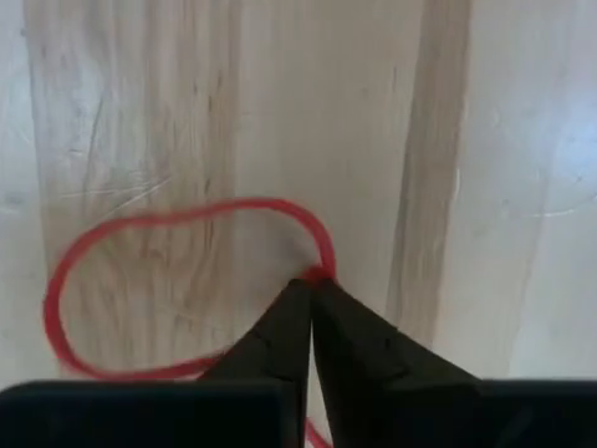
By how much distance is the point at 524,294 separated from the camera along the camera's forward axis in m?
0.117

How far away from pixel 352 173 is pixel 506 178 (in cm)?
4.1

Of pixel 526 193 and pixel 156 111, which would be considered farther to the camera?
pixel 526 193

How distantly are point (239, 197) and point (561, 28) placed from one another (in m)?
0.086

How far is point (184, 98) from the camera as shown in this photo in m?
0.086

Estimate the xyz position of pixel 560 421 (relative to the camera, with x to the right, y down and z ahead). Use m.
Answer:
(0.023, 0.018, 0.037)

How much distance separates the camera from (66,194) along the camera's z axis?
8.6cm

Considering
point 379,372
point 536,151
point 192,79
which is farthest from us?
point 536,151

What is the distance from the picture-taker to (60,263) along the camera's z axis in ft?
0.294

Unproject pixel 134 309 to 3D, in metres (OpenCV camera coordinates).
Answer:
(-0.040, 0.021, 0.096)

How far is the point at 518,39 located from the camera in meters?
0.097

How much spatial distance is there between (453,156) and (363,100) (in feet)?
0.089

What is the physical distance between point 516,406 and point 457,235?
76 mm

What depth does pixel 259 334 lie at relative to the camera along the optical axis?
0.237ft

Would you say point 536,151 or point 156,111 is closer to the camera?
point 156,111

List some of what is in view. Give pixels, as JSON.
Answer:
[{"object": "thin red rubber band", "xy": [144, 299]}]

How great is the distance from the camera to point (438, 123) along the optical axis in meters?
0.098

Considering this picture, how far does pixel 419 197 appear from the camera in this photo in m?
0.103
